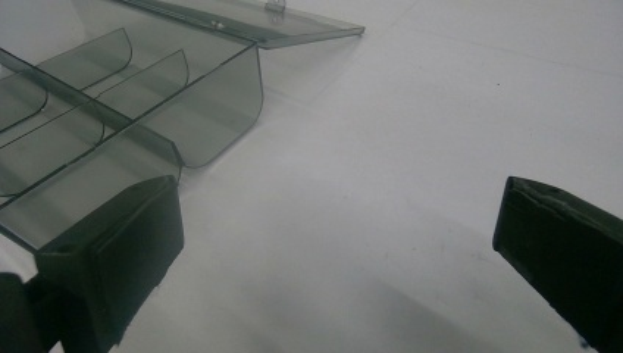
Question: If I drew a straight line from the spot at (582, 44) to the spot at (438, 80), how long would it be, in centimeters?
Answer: about 13.4cm

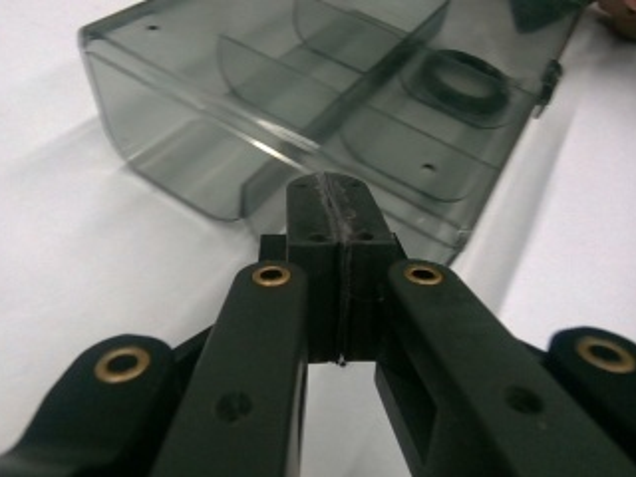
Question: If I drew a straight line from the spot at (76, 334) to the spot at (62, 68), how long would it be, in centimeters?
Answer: about 13.2cm

